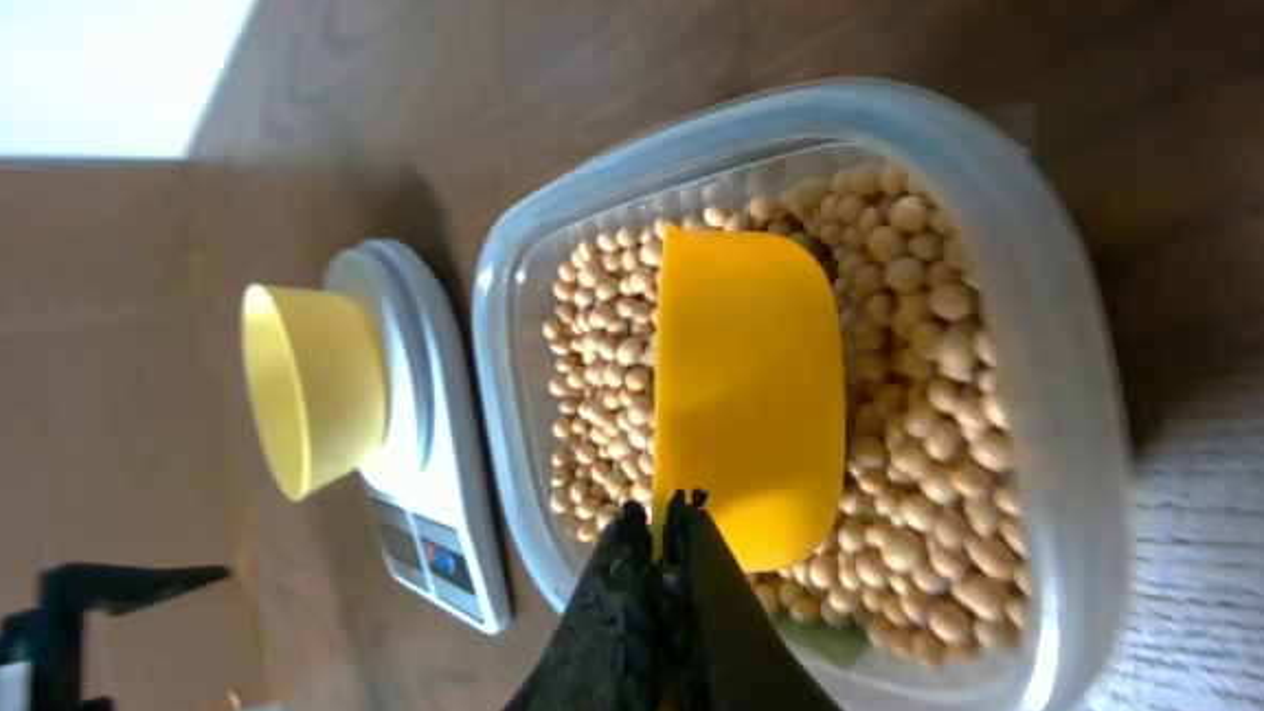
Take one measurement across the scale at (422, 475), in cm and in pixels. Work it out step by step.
Real size ≈ 22.0 cm
Edge pixels: (380, 241), (451, 614)
Apparent size = √((451 - 380)² + (614 - 241)²) = 380 px
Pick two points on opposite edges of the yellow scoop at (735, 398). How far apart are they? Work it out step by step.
Real size ≈ 3.3 cm
Edge pixels: (657, 396), (844, 402)
Apparent size = √((844 - 657)² + (402 - 396)²) = 187 px
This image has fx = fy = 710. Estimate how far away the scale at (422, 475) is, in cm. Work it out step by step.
Distance = focal length × real size / apparent size = 710 × 22.0 / 380 = 41.1 cm
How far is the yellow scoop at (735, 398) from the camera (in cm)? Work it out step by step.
Distance = focal length × real size / apparent size = 710 × 3.3 / 187 = 12.5 cm
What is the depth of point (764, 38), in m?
0.208
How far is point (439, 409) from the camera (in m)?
0.368
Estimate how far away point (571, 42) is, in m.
0.280
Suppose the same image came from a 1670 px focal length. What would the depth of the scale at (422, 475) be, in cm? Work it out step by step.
Distance = focal length × real size / apparent size = 1670 × 22.0 / 380 = 96.7 cm
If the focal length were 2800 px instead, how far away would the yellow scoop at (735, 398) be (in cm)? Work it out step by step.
Distance = focal length × real size / apparent size = 2800 × 3.3 / 187 = 49.4 cm
